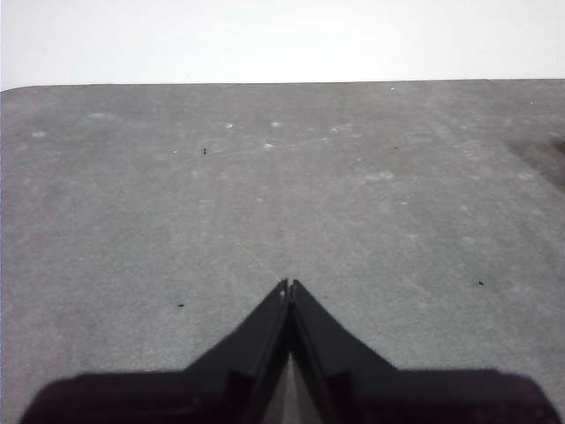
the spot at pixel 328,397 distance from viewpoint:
72 millimetres
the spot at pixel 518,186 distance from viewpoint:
422 millimetres
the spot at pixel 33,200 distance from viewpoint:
380 millimetres
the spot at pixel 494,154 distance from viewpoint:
488 millimetres
